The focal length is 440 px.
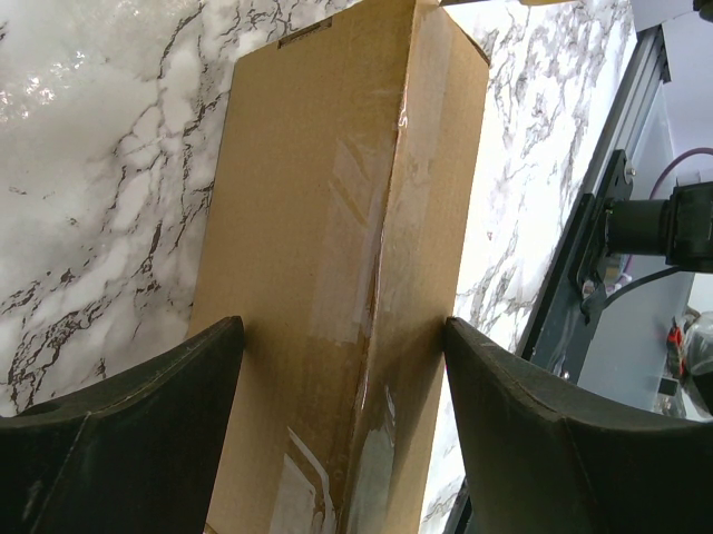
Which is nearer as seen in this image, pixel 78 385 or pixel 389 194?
pixel 389 194

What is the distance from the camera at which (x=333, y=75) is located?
0.137 metres

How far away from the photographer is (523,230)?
381 millimetres

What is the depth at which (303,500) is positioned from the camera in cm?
11.9

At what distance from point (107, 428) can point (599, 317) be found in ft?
1.858

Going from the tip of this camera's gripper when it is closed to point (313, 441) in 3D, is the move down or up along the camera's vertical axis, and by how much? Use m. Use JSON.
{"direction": "down", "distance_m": 0.028}

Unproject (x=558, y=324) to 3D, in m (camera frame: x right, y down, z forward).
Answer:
(0.206, 0.054, 0.450)

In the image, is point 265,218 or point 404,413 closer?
point 404,413

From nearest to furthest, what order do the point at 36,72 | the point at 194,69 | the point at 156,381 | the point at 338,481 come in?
the point at 156,381 < the point at 338,481 < the point at 36,72 < the point at 194,69

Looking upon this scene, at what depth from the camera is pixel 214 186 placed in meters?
0.182

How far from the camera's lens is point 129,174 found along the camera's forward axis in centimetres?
16.0

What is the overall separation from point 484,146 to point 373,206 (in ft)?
0.787

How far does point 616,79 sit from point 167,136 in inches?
21.45

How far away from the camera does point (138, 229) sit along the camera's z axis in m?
0.164

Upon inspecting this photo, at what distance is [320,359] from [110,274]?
91mm

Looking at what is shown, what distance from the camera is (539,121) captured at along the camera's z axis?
1.264 feet

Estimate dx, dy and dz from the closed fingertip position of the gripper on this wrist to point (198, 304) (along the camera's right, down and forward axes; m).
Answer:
(-0.059, -0.006, 0.029)

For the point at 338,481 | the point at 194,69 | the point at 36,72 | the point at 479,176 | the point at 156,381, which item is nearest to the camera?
the point at 156,381

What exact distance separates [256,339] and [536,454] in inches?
3.81

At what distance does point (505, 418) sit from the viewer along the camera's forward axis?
0.290ft

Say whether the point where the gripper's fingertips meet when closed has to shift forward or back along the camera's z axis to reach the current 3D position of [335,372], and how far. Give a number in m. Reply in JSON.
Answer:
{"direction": "back", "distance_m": 0.031}

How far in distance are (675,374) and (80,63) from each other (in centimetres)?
101.1

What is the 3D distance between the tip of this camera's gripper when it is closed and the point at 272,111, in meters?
0.082

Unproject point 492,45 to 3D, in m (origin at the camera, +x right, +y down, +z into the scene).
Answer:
(0.100, -0.170, 0.323)

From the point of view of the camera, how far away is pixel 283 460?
0.416 feet

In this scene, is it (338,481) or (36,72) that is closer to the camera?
(338,481)

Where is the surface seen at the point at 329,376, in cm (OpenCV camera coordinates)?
(-0.8, 2.9, 11.9)
